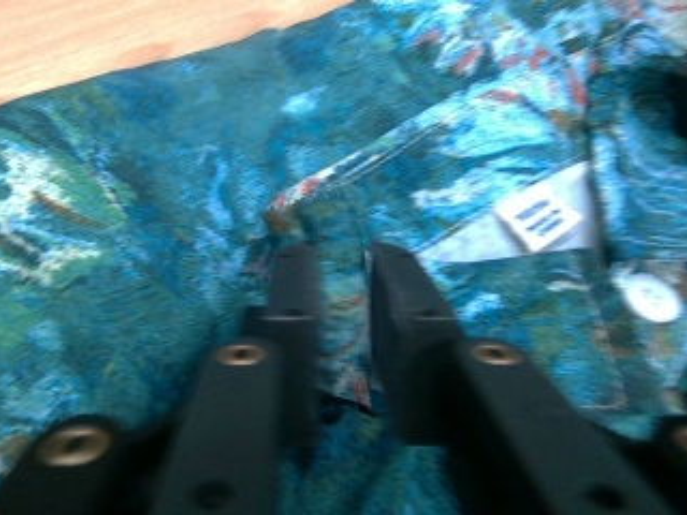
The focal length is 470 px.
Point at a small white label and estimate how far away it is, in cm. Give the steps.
Location: (539, 217)
Edge pixels: (516, 233), (557, 197)
Size in the image = sqrt((557 - 516)^2 + (233 - 197)^2) = 55 px
Real size ≈ 1.4 cm
Depth = focal length * real size / size in the image = 470 * 1.4 / 55 = 12.0 cm
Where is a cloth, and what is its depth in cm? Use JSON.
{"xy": [67, 230], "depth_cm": 9.0}
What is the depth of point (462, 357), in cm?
6.9
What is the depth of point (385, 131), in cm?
12.6
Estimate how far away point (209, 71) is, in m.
0.118
